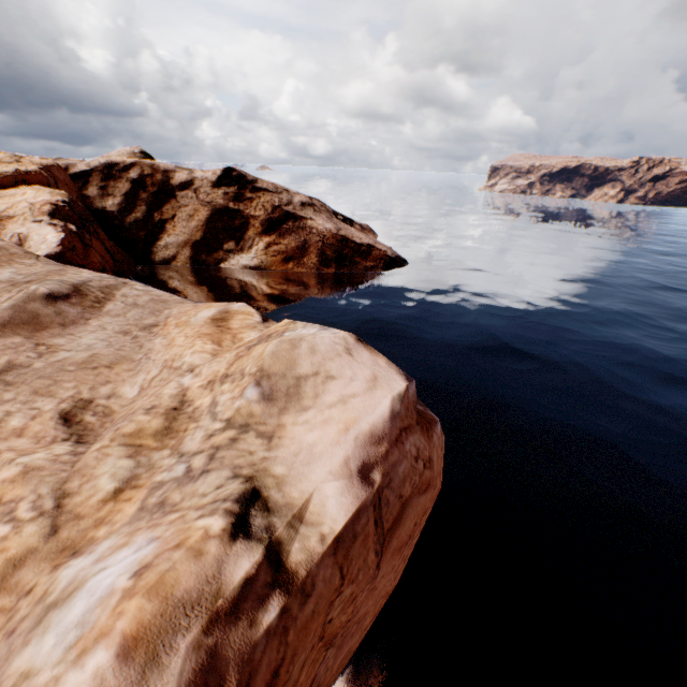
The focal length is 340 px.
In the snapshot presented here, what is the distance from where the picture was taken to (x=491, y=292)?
3334cm

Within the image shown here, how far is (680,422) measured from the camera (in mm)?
17188

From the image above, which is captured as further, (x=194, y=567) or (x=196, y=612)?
(x=194, y=567)

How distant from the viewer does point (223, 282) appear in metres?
32.8

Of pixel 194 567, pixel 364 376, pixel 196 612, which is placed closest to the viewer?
pixel 196 612

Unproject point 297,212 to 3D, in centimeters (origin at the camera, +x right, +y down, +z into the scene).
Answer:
(-498, -1436, 3750)

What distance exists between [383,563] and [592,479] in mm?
13030

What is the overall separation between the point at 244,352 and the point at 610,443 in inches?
675

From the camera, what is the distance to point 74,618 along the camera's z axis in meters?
3.01

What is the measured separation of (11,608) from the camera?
3553 mm

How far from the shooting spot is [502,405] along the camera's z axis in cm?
1784

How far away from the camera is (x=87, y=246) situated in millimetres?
25406

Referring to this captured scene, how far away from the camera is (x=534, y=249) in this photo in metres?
51.2

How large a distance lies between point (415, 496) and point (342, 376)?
2.30 meters

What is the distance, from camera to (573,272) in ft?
135

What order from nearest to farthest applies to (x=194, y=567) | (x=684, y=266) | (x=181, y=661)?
(x=181, y=661)
(x=194, y=567)
(x=684, y=266)

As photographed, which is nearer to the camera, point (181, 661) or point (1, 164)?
point (181, 661)

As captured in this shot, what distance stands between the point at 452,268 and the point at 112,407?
38952 millimetres

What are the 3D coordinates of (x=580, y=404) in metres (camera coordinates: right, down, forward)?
(12.55, 3.22, 18.22)

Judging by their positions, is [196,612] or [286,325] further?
[286,325]

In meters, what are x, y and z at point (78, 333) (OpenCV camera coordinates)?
(-6.33, -0.24, 8.22)

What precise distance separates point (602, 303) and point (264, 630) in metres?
38.6

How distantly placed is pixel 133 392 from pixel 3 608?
4.01 m
